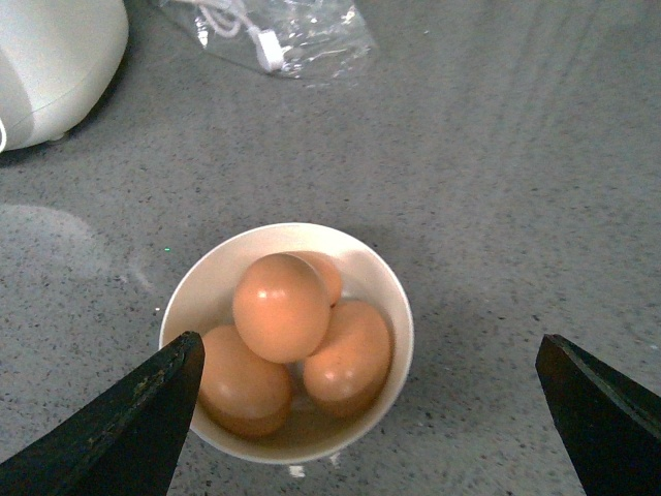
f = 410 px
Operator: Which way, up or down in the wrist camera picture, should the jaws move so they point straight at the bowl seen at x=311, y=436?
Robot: Down
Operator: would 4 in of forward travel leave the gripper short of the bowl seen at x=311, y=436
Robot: No
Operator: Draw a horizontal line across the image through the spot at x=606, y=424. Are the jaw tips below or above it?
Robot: Above
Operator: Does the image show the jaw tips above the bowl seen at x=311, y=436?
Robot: Yes
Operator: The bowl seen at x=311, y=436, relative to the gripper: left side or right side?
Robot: Left
